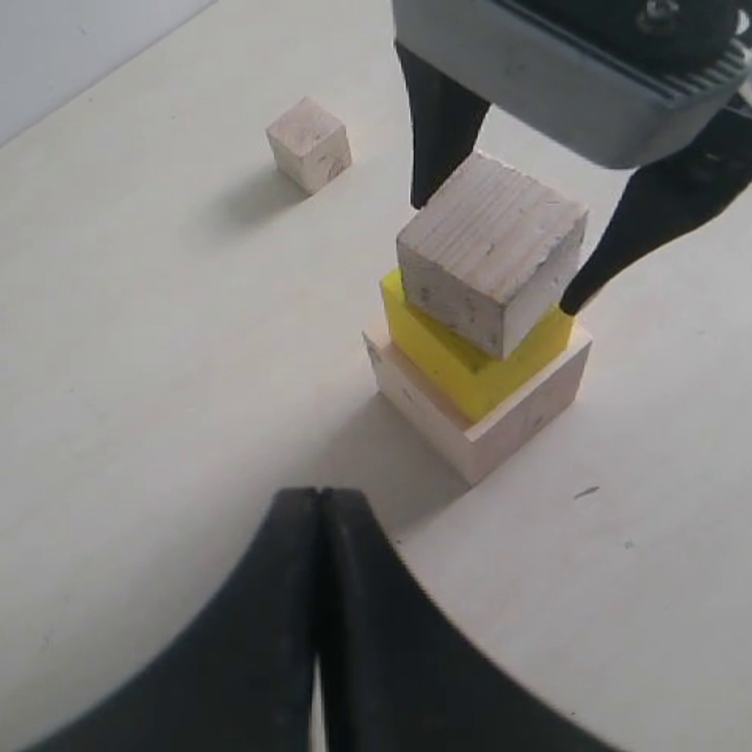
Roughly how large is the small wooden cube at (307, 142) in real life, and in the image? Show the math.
Real size: about 5.6 cm
Endpoints: (284, 113), (336, 178)
Size in pixels = sqrt((336 - 284)^2 + (178 - 113)^2) = 83 px
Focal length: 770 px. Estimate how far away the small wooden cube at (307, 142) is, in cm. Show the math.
Distance from the camera = focal length * real size / size in pixels = 770 * 5.6 / 83 = 52.0 cm
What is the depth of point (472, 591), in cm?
40.5
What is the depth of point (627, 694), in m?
0.371
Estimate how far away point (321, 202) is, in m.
0.539
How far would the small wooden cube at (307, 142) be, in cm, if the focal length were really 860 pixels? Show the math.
Distance from the camera = focal length * real size / size in pixels = 860 * 5.6 / 83 = 58.0 cm
